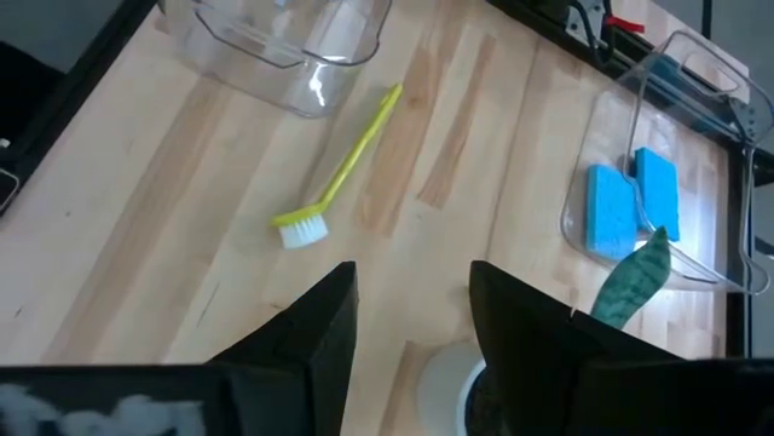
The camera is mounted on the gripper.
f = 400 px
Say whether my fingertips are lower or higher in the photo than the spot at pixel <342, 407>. In the photo, the fingertips appear higher than the spot at pixel <342, 407>.
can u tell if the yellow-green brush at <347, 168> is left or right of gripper Left, as far as I can tell.
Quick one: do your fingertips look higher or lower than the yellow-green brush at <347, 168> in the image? In the image, the fingertips appear lower than the yellow-green brush at <347, 168>.
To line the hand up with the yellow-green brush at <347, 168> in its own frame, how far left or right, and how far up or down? Move 1.7 in to the left and 1.2 in down.
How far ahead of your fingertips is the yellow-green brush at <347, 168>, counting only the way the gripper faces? 9.9 in ahead.
